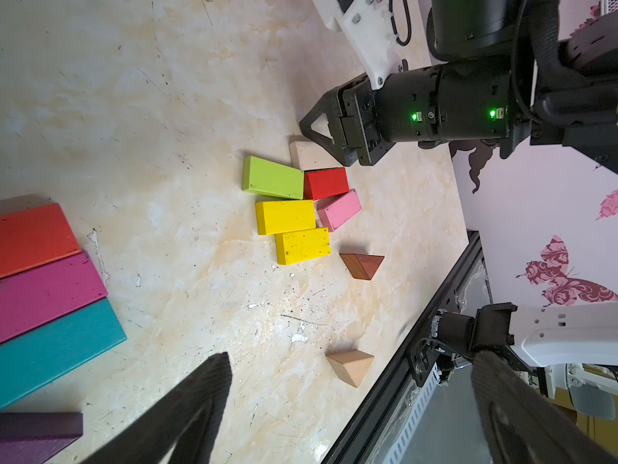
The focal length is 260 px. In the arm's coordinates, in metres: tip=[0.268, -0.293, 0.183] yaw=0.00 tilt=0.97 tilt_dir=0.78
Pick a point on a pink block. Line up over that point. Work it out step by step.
Pink block: pixel (40, 302)
Where the gripper would land: (200, 312)
Offset right in the image ~ -0.086 m
Offset up in the image ~ 0.017 m
Image right, in the arm's axes = (cos(yaw), sin(yaw)) = (cos(0.00), sin(0.00)) = (1.000, 0.000)
Image up, in the arm's axes = (-sin(yaw), cos(yaw)) = (0.000, 1.000)
Move = offset right * image right + offset up * image up = -0.086 * (1.000, 0.000) + 0.017 * (0.000, 1.000) = (-0.086, 0.017) m
Target = tip + move = (0.268, -0.293) + (-0.086, 0.017) = (0.182, -0.276) m
Length of the move = sqrt((-0.086)**2 + 0.017**2) = 0.088 m
Lined up before moving (within 0.02 m)? 0.088 >= 0.02, so no
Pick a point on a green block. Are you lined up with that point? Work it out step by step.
Green block: pixel (272, 179)
Where the gripper would land: (200, 312)
Offset right in the image ~ 0.050 m
Offset up in the image ~ 0.112 m
Image right, in the arm's axes = (cos(yaw), sin(yaw)) = (cos(0.00), sin(0.00)) = (1.000, 0.000)
Image up, in the arm's axes = (-sin(yaw), cos(yaw)) = (0.000, 1.000)
Move = offset right * image right + offset up * image up = 0.050 * (1.000, 0.000) + 0.112 * (0.000, 1.000) = (0.050, 0.112) m
Target = tip + move = (0.268, -0.293) + (0.050, 0.112) = (0.318, -0.181) m
Length of the move = sqrt(0.050**2 + 0.112**2) = 0.123 m
Lined up (within 0.02 m)? 0.123 >= 0.02, so no
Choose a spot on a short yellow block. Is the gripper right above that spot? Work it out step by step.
Short yellow block: pixel (300, 245)
Where the gripper would land: (200, 312)
Offset right in the image ~ 0.086 m
Offset up in the image ~ 0.054 m
Image right, in the arm's axes = (cos(yaw), sin(yaw)) = (cos(0.00), sin(0.00)) = (1.000, 0.000)
Image up, in the arm's axes = (-sin(yaw), cos(yaw)) = (0.000, 1.000)
Move = offset right * image right + offset up * image up = 0.086 * (1.000, 0.000) + 0.054 * (0.000, 1.000) = (0.086, 0.054) m
Target = tip + move = (0.268, -0.293) + (0.086, 0.054) = (0.354, -0.239) m
Length of the move = sqrt(0.086**2 + 0.054**2) = 0.102 m
Lined up (within 0.02 m)? 0.102 >= 0.02, so no
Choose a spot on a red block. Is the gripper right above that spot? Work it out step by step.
Red block: pixel (326, 182)
Where the gripper would land: (200, 312)
Offset right in the image ~ 0.119 m
Offset up in the image ~ 0.124 m
Image right, in the arm's axes = (cos(yaw), sin(yaw)) = (cos(0.00), sin(0.00)) = (1.000, 0.000)
Image up, in the arm's axes = (-sin(yaw), cos(yaw)) = (0.000, 1.000)
Move = offset right * image right + offset up * image up = 0.119 * (1.000, 0.000) + 0.124 * (0.000, 1.000) = (0.119, 0.124) m
Target = tip + move = (0.268, -0.293) + (0.119, 0.124) = (0.387, -0.169) m
Length of the move = sqrt(0.119**2 + 0.124**2) = 0.172 m
Lined up (within 0.02 m)? 0.172 >= 0.02, so no
